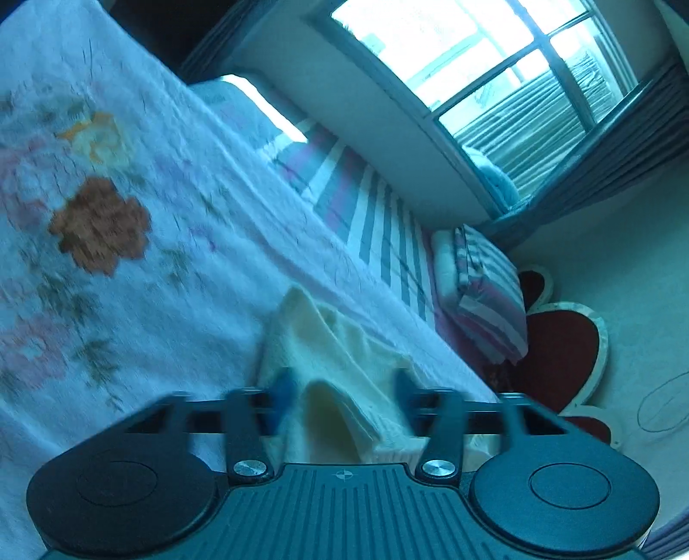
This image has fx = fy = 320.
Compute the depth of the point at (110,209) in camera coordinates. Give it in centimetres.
Its depth is about 13.4 cm.
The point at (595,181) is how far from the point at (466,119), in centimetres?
I get 152.9 cm.
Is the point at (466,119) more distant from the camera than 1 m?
Yes
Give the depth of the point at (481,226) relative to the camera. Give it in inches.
Its depth is about 72.9 in.
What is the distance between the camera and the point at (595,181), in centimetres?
Estimated at 144.3 cm.
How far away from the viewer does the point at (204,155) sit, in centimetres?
Its depth is about 21.4 cm.
